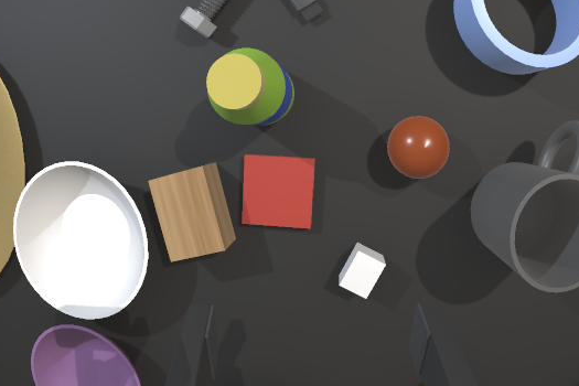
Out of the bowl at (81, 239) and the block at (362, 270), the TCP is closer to the block.
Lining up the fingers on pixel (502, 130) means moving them 151 mm to the right and 5 mm up.
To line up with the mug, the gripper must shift right.
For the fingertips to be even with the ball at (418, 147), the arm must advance 163 mm.
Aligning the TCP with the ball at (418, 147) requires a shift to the right.
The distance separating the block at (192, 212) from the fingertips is 193 mm.
